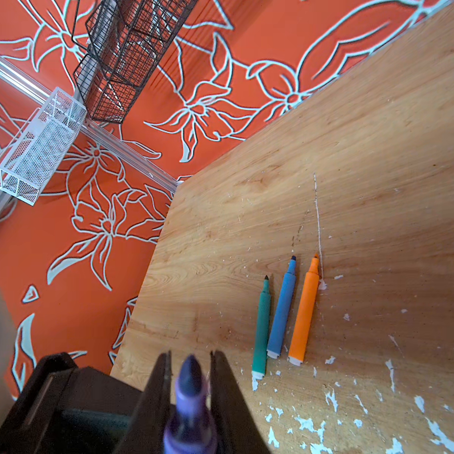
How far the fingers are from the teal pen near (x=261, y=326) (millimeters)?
about 269 mm
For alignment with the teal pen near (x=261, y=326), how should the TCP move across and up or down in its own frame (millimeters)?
95 mm right; 180 mm down
